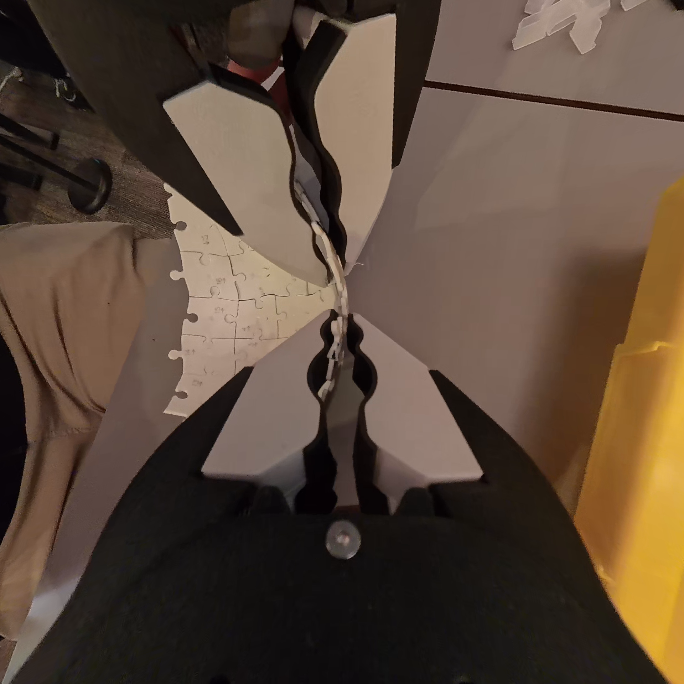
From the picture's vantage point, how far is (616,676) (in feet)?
0.121

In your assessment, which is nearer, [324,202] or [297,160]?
[324,202]

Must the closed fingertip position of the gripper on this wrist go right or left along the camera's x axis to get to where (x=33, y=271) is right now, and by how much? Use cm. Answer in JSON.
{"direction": "left", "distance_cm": 31.3}

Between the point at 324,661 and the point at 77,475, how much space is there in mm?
415

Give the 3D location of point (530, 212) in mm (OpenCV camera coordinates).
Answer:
(99, -68, 150)

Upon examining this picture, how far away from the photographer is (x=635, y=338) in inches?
4.19

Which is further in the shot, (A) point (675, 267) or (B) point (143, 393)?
(B) point (143, 393)

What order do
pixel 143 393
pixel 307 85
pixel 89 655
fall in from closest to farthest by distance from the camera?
pixel 89 655 < pixel 307 85 < pixel 143 393

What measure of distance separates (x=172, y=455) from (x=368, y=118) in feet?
0.364

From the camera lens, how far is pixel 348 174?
0.102m

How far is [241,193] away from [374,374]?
0.236ft

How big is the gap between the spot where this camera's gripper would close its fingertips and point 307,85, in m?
0.092

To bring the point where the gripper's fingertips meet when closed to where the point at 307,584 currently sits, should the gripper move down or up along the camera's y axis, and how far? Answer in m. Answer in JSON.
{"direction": "down", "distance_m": 0.052}

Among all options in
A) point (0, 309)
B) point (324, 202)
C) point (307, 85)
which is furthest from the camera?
point (0, 309)

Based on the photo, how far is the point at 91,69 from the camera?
6.1 centimetres

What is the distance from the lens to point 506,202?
0.154 metres

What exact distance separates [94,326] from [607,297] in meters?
0.415

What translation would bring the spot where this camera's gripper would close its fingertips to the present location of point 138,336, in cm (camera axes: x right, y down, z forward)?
(-15.9, 1.1, 7.1)

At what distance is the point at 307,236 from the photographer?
0.113 metres

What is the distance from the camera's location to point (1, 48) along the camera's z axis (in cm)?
104.7

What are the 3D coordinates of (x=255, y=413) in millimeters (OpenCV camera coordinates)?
(-23, 19, 78)

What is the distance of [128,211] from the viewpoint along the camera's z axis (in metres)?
1.201

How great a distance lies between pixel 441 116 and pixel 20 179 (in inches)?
80.75

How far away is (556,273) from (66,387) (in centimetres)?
45.1

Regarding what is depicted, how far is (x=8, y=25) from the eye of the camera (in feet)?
3.313

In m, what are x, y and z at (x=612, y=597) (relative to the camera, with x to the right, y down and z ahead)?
(0.085, 0.080, 0.090)

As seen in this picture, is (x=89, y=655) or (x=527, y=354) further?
(x=527, y=354)
